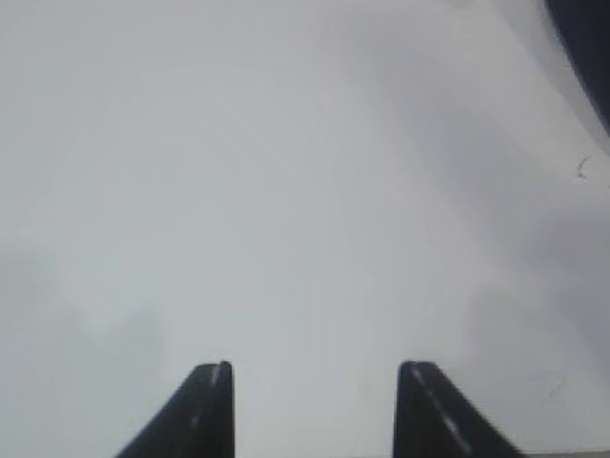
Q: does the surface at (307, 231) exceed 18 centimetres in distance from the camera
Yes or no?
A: Yes
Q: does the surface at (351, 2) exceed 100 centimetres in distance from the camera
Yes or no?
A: No
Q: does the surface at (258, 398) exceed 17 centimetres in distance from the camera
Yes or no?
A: Yes
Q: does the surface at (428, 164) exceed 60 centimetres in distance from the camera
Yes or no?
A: No
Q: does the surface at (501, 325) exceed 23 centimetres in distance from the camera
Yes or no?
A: Yes
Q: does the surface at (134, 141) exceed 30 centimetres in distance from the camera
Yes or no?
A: Yes
